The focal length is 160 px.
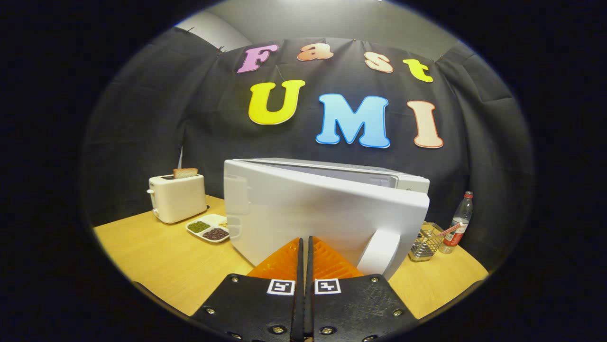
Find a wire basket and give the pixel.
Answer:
(426, 242)

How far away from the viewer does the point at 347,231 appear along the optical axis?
129 millimetres

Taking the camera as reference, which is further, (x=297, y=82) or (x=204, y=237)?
(x=297, y=82)

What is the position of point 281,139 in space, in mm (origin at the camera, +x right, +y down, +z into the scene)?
(-128, -207, 716)

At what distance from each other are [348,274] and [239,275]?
0.07 metres

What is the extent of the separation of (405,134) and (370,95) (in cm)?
27.9

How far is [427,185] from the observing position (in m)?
0.22

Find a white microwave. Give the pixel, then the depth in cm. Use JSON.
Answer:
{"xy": [402, 180], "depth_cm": 22.6}

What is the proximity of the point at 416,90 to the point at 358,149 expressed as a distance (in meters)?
0.56

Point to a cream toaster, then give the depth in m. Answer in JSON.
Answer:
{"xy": [178, 197], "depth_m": 0.365}

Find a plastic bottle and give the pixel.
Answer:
(457, 218)

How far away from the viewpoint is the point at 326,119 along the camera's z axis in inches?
26.57

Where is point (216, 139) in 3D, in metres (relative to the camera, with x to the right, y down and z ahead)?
(-0.521, -0.245, 0.746)

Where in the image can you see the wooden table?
(156,266)

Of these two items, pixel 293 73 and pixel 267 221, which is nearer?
pixel 267 221

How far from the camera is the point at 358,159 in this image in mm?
649

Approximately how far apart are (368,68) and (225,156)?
985mm

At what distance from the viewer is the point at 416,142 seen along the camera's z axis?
1.852 ft

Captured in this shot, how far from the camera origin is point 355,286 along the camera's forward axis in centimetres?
6.2

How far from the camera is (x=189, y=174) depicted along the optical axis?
1.432 feet

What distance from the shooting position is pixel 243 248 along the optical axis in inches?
9.94

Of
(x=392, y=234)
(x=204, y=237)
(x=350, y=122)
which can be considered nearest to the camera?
(x=392, y=234)
